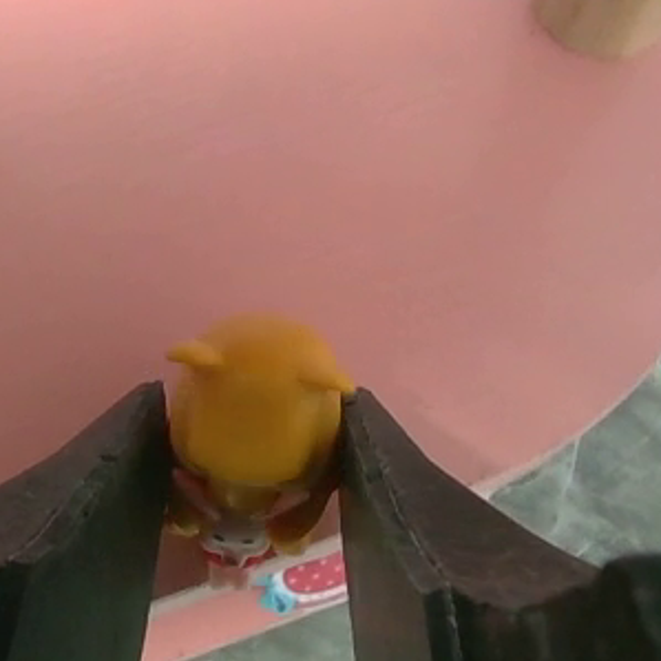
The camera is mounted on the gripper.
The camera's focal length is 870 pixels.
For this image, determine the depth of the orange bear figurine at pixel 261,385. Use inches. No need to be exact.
5 inches.
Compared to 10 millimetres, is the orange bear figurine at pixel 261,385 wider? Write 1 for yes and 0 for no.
1
